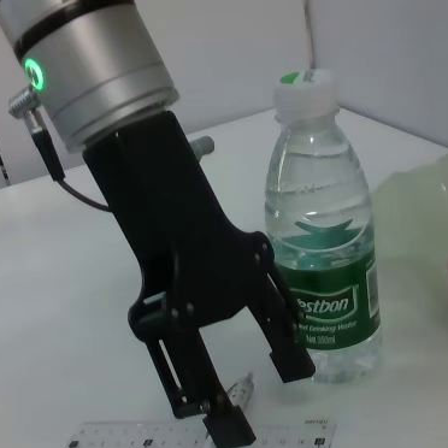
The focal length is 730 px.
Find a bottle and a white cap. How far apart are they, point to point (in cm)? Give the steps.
Bottle: pixel (318, 222), depth ≈ 38.5 cm
White cap: pixel (305, 93), depth ≈ 35.9 cm
Gap in the image plane ≈ 6.2 cm
Depth gap = 38.5 - 35.9 = 2.6 cm
Total distance = √(gap in the image plane² + depth gap²) = √(6.2² + 2.6²) = 6.7 cm
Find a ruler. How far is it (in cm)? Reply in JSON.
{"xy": [182, 438], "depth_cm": 41.9}
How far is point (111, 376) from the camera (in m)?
0.488
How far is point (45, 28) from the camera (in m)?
0.291
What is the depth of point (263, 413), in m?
0.428
